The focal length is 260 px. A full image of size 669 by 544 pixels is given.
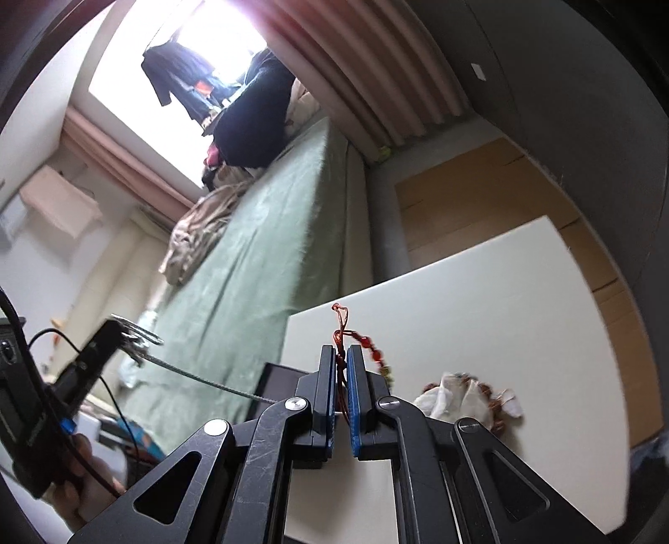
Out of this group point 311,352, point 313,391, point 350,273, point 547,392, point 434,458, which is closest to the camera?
point 434,458

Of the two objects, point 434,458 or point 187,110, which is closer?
point 434,458

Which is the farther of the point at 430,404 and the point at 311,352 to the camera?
the point at 311,352

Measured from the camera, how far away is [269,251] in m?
0.680

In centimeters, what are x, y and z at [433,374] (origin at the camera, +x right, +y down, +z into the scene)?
(10.0, 9.0, 24.7)

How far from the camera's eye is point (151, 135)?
143.9 cm

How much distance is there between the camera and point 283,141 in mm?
1426

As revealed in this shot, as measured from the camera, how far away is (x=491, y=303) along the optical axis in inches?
9.53

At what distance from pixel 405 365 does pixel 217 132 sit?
1727 millimetres

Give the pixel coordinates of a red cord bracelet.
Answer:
(342, 330)

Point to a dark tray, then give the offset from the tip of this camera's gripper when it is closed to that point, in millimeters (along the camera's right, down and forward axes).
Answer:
(278,383), offset (-81, 90, 192)

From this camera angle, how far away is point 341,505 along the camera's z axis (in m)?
0.213

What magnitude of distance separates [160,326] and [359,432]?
1.586 meters

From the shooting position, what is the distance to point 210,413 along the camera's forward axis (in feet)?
1.496

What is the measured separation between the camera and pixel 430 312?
0.951 feet

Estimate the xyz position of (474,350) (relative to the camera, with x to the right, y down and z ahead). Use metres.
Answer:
(0.138, 0.064, 0.231)

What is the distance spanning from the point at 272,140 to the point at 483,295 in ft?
5.121

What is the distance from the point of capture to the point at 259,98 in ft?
3.871

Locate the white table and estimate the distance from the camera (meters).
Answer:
(481, 301), 0.252 meters

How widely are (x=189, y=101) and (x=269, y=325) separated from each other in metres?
2.028
